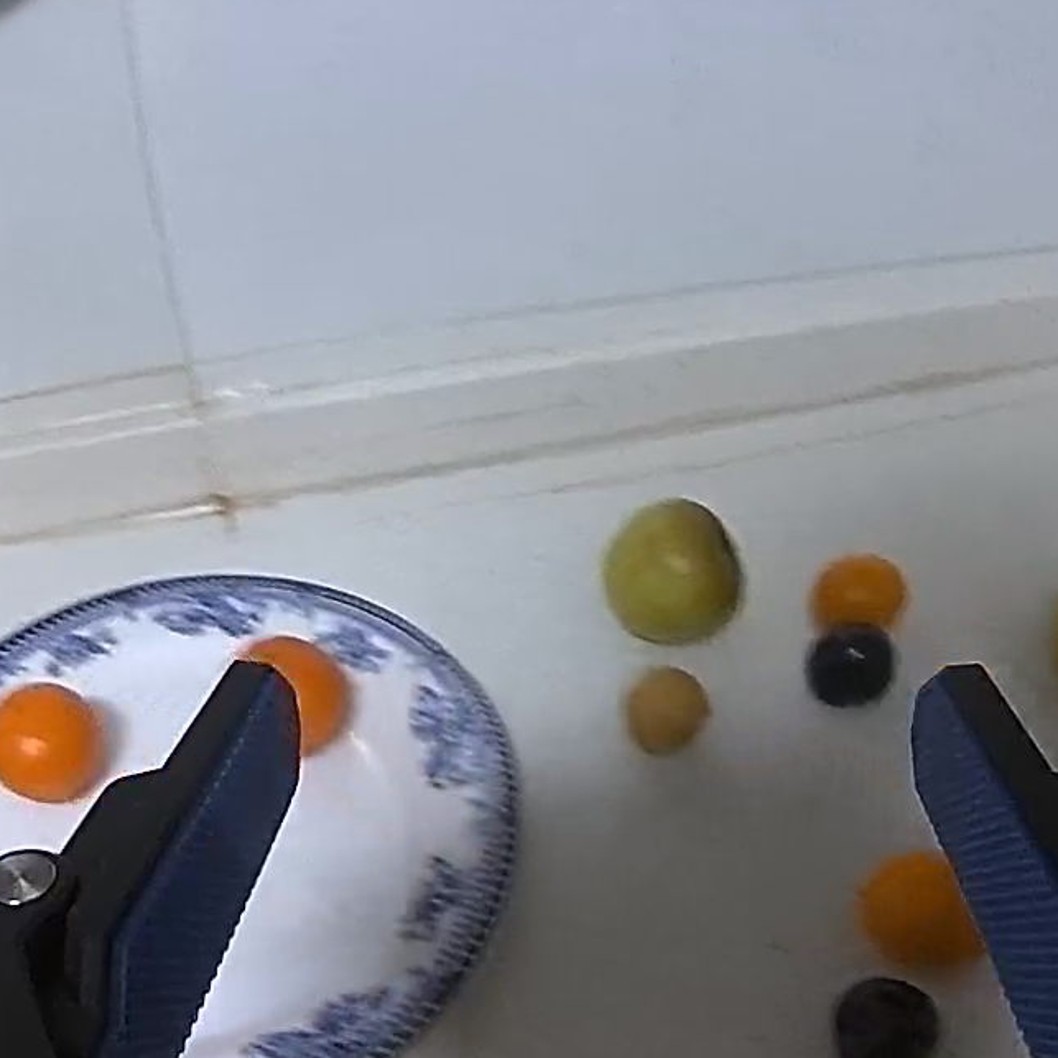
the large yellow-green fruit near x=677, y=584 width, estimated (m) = 0.045
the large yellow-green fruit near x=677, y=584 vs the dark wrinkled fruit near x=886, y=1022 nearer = dark wrinkled fruit
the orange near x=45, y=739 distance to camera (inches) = 10.5
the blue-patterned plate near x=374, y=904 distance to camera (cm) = 25.1
